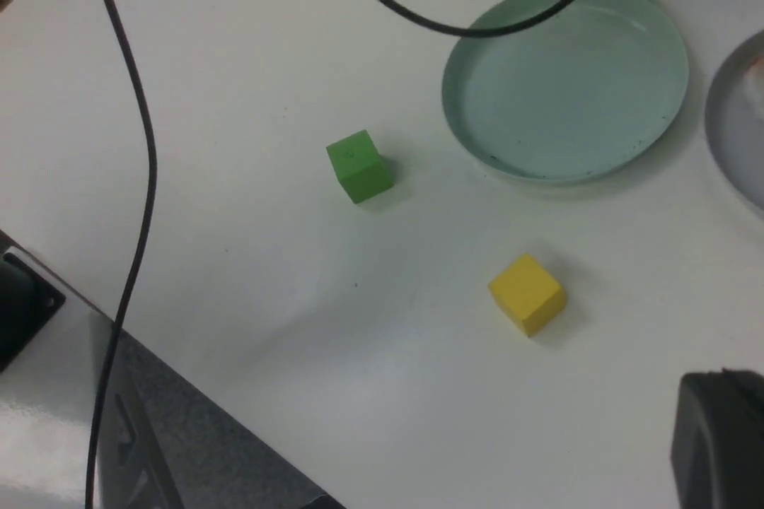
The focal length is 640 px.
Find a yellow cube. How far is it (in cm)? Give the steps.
Pixel: (528, 293)
Endpoints: (505, 269), (551, 319)
Apparent span = √((551 - 505)² + (319 - 269)²) = 68 px
Physical span ≈ 4.5 cm
Distance = focal length × physical span / apparent span = 640 × 4.5 / 68 = 42.4 cm
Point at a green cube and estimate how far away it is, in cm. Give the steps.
Pixel: (358, 166)
Endpoints: (346, 138), (375, 195)
Apparent span = √((375 - 346)² + (195 - 138)²) = 64 px
Physical span ≈ 4.8 cm
Distance = focal length × physical span / apparent span = 640 × 4.8 / 64 = 48.0 cm
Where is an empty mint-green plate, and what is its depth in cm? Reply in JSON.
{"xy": [566, 92], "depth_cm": 50.5}
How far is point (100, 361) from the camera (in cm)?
49.8
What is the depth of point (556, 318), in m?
0.435
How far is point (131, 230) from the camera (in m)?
0.540
